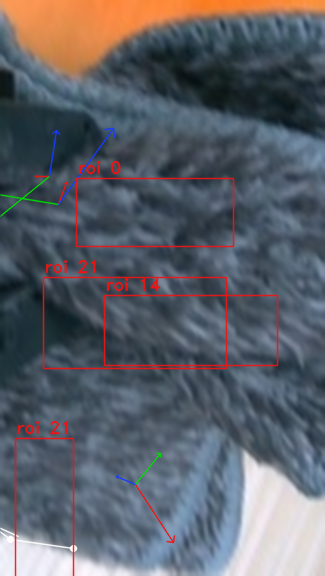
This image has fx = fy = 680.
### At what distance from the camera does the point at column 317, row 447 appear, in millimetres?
About 88 millimeters.

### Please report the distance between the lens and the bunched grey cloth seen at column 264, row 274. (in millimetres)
About 78 millimeters.

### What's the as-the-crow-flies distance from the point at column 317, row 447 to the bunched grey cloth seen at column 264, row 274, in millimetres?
About 23 millimeters.

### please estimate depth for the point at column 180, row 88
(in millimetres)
About 91 millimeters.

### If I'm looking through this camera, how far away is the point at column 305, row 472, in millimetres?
About 88 millimeters.

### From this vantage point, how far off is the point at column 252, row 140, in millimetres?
About 78 millimeters.

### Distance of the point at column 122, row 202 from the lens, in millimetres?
About 79 millimeters.

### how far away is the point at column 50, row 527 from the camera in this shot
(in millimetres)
About 108 millimeters.

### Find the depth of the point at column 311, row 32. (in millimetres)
About 82 millimeters.

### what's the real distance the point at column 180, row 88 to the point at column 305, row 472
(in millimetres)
About 51 millimeters.

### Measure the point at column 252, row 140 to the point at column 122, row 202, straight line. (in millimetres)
About 17 millimeters.

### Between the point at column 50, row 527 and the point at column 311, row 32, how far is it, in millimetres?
About 80 millimeters.

